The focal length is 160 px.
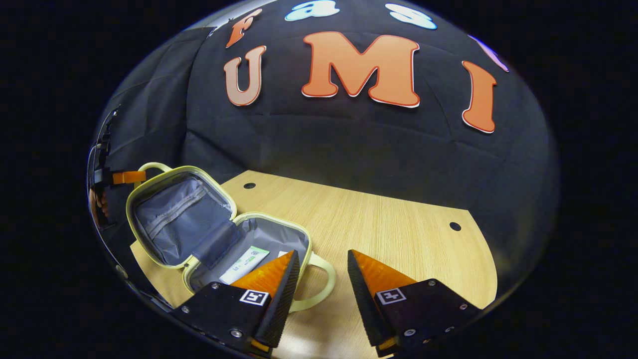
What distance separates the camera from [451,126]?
0.332 meters

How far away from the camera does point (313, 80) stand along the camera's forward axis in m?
0.406

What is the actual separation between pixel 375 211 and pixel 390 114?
34.8 centimetres

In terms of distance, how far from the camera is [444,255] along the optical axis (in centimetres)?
30.0

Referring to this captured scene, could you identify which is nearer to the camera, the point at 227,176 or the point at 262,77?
the point at 262,77

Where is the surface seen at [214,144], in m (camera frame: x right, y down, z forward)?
(-0.568, -0.238, 0.689)

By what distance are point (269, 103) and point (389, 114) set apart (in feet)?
1.356

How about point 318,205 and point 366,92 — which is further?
point 318,205

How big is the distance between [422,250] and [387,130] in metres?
0.402

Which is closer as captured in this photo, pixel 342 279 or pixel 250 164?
pixel 342 279

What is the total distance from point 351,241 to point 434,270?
0.813 feet

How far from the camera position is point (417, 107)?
0.347 meters

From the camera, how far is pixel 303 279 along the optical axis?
0.273 meters

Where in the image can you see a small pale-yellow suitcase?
(149, 192)

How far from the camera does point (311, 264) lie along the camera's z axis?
28.0cm

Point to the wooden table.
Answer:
(398, 234)

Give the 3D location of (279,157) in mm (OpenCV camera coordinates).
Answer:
(-170, -124, 634)

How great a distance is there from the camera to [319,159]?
579 millimetres

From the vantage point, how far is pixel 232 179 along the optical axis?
2.216 ft
